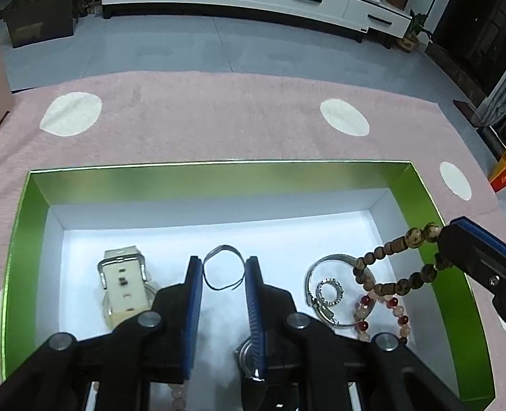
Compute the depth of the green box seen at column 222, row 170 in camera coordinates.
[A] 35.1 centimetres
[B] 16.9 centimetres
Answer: B
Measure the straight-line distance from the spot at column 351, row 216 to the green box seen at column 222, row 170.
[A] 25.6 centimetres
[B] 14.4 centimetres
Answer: B
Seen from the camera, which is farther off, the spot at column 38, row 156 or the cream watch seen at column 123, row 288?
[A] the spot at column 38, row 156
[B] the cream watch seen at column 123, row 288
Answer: A
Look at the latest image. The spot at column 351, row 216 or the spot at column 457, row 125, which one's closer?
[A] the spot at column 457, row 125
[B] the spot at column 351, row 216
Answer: B
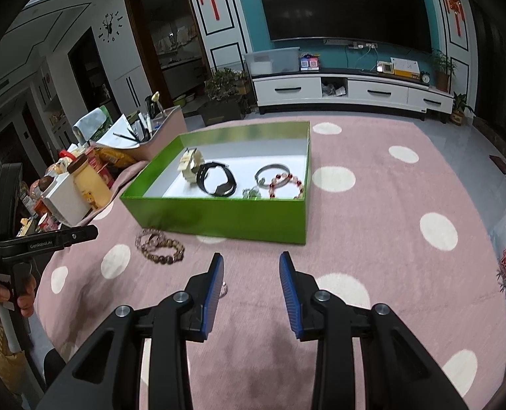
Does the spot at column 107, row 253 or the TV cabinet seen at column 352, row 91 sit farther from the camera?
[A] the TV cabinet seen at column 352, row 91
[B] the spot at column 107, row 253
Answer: A
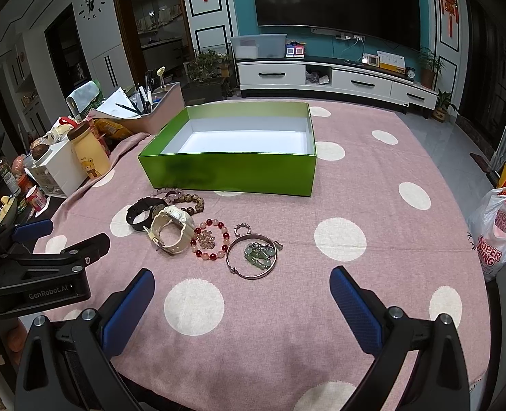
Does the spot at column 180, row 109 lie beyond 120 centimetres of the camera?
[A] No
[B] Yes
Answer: A
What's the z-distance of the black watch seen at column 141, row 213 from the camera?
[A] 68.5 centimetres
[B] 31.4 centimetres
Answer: B
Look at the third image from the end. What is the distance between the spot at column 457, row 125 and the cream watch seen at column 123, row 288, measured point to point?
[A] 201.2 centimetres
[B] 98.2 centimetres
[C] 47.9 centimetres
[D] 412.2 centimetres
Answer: A
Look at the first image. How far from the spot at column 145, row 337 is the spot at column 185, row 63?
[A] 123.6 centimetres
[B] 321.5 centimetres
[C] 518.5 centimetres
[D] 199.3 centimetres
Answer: A
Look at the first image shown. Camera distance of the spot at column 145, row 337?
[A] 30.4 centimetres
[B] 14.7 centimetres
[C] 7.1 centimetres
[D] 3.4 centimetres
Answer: C
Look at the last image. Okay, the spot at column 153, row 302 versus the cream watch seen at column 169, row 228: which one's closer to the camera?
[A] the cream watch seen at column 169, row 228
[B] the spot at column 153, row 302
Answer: B
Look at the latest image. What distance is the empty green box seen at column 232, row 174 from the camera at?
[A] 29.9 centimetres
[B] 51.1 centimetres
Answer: A
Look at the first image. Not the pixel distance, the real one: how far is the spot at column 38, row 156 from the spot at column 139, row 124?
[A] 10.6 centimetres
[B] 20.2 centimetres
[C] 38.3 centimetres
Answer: A
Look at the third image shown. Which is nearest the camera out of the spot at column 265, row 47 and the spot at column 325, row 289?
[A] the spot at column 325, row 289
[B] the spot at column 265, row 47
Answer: A
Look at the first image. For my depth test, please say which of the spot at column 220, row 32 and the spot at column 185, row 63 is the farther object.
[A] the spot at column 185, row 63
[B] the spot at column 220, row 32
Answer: B
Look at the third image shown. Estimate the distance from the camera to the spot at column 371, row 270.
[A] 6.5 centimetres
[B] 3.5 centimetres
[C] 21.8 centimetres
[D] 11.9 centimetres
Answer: C
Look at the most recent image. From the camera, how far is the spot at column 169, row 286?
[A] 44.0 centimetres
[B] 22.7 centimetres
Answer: B
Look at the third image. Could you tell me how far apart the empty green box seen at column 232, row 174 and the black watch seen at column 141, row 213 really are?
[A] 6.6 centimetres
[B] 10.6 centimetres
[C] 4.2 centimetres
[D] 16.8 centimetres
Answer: D
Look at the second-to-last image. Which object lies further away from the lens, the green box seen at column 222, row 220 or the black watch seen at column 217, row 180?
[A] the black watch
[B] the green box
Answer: A
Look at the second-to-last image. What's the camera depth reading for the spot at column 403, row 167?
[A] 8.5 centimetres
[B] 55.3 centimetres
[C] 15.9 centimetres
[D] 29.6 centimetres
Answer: D
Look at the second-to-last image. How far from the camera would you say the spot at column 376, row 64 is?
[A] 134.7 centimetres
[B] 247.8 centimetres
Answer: A
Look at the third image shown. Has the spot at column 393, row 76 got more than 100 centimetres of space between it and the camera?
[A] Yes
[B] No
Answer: A
